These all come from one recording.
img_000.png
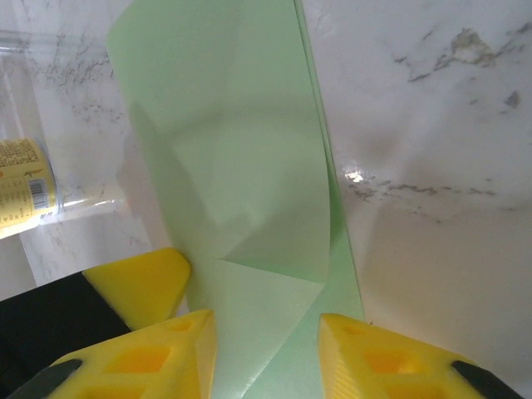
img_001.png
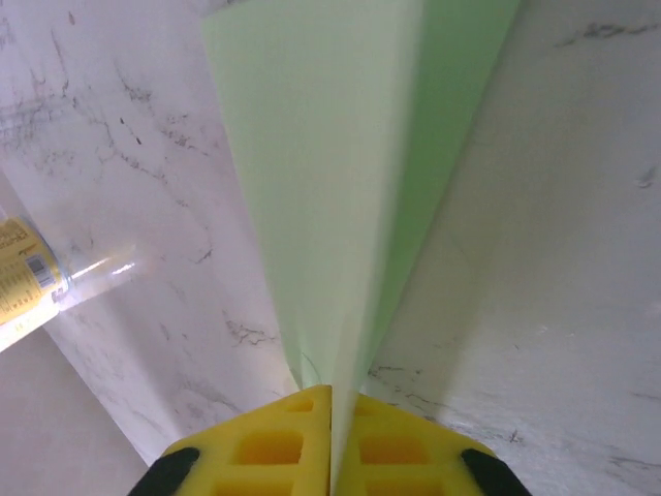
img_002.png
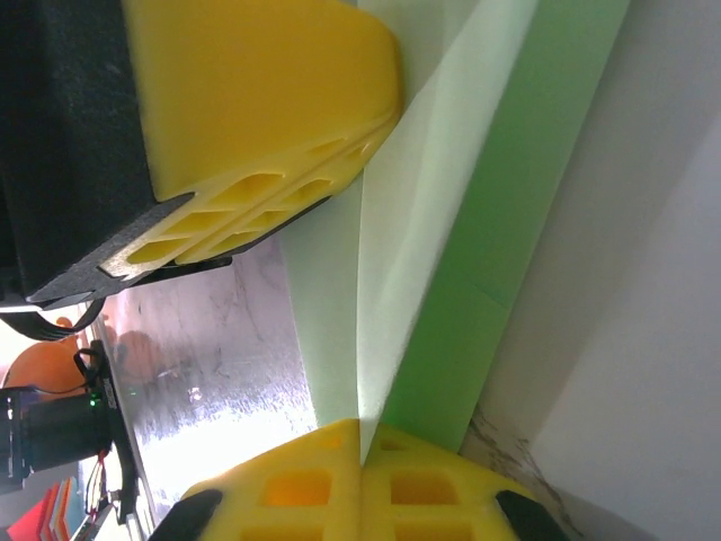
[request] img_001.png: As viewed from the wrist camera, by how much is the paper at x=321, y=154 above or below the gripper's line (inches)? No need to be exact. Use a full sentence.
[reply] In the end effector frame, the vertical misalignment between the approach axis and the paper at x=321, y=154 is 2 inches up.
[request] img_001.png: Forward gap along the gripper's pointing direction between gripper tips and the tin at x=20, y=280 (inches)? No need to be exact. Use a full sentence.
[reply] The approach depth from the fingertips to the tin at x=20, y=280 is about 8 inches.
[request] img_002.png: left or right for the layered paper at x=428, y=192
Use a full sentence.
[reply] Relative to my fingers, the layered paper at x=428, y=192 is on my right.
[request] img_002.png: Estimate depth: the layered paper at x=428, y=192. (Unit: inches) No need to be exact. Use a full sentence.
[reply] In camera coordinates, the layered paper at x=428, y=192 has a depth of 3 inches.
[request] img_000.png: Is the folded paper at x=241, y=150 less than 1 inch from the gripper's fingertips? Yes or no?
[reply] no
